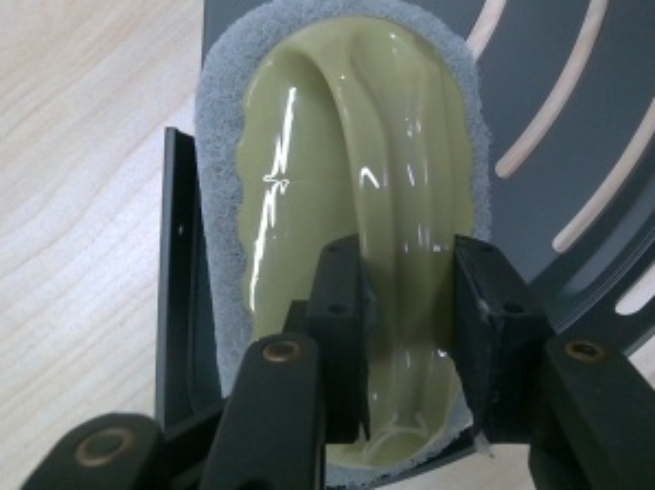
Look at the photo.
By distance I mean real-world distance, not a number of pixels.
Distance (the point at (592, 226), the point at (443, 208)) - 5.1 inches.
sensor-to-point at (64, 237) distance - 7.4 inches.
depth to the point at (185, 309) - 6.9 inches.
the point at (456, 243) camera depth - 4.0 inches.
the point at (456, 243) distance from the point at (112, 318) - 5.8 inches.
the point at (112, 318) z-depth - 7.6 inches.
